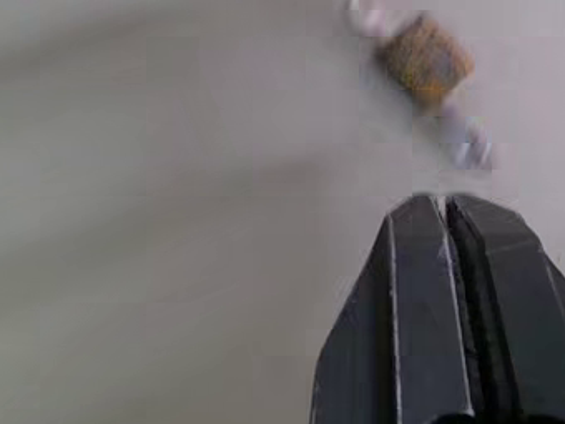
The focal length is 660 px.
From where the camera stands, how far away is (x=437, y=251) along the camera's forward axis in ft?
0.242

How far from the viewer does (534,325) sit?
0.205 feet

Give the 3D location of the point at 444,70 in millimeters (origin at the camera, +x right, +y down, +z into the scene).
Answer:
(46, -40, 181)

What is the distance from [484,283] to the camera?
6.8 cm

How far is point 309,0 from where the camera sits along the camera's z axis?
0.185 m

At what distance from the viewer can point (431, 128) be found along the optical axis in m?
0.181

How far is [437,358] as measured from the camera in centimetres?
6.2

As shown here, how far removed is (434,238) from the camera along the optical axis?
76mm

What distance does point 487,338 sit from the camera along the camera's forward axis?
0.064 metres

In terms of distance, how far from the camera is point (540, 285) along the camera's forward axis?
0.217 ft
